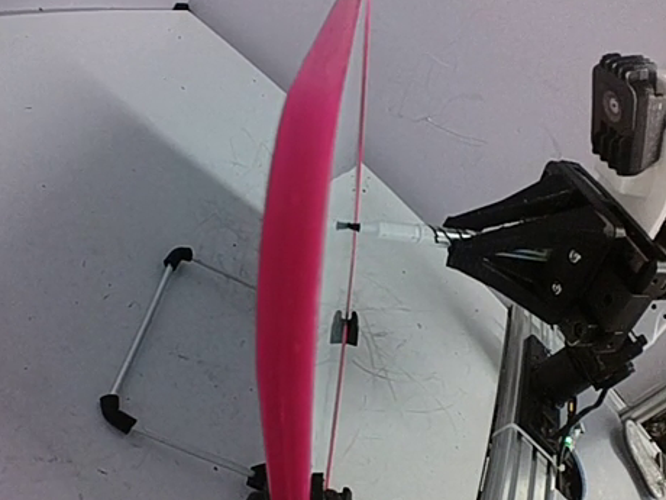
The distance from the camera to the point at x=548, y=150 exceeds that to the point at x=342, y=374 by 25.4 cm.
Between the point at x=68, y=490 and the point at x=64, y=0, the one that lies farther from the camera is the point at x=64, y=0.
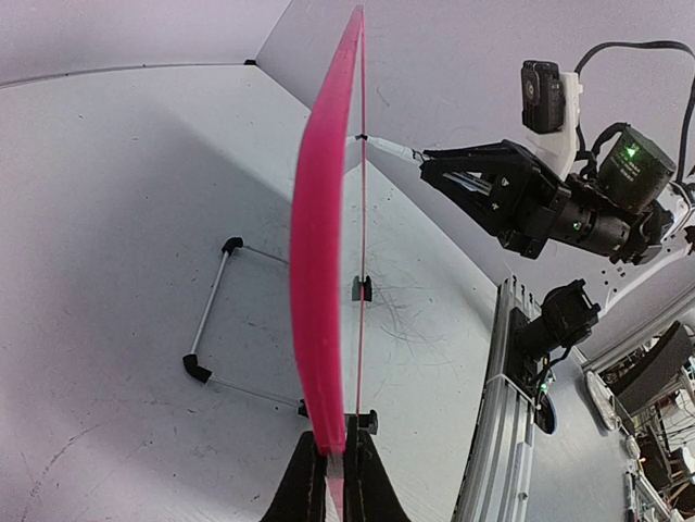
The distance from the camera to the point at x=514, y=308 exceeds that to the point at x=110, y=448 by 44.7 cm.
Between the point at x=151, y=94 and the point at x=166, y=280, the one that lies farther from the camera is the point at x=151, y=94.
